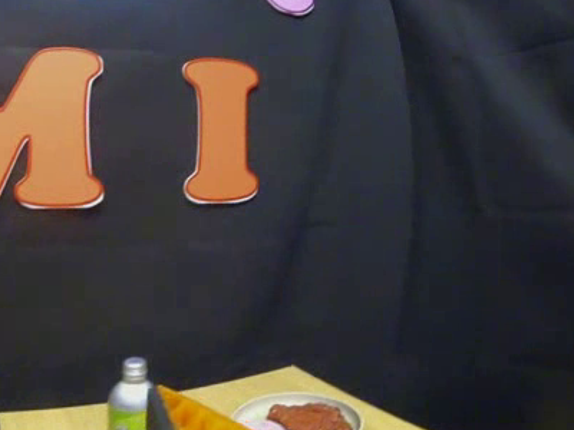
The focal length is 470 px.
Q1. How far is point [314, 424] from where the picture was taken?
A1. 600 mm

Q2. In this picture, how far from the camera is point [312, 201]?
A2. 967 mm

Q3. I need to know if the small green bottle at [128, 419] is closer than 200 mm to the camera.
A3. nope

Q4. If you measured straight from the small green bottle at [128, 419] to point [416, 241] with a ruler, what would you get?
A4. 808 mm

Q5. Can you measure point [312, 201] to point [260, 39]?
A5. 376 mm

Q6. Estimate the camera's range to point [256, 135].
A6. 866 mm

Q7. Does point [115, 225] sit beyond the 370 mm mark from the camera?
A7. yep

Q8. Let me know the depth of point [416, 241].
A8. 1091 mm

